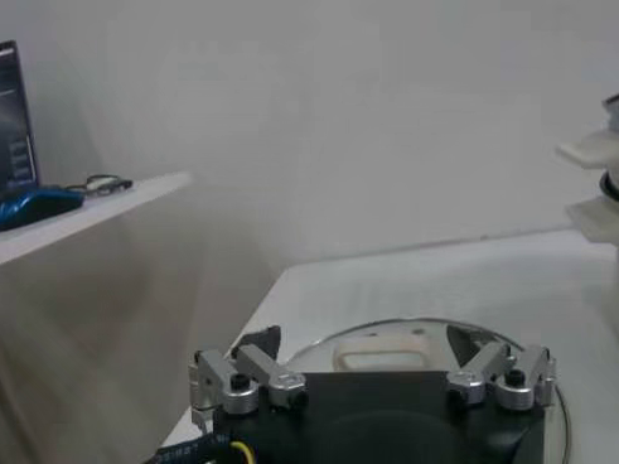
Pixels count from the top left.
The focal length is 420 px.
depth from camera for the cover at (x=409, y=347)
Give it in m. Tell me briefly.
Looking through the camera, the cover at (x=409, y=347) is about 0.329 m away.
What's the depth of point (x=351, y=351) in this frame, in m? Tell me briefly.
From the viewpoint of this photo, point (x=351, y=351) is 0.346 m away.
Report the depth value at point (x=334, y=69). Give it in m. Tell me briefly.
Point (x=334, y=69) has a depth from the camera of 0.651 m.
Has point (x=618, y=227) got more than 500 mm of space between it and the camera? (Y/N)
N.
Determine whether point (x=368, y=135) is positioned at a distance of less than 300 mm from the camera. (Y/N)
N.
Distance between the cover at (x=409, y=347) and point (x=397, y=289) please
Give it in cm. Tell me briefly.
A string stretched from the cover at (x=409, y=347) to point (x=397, y=289) would measure 25.2 cm.
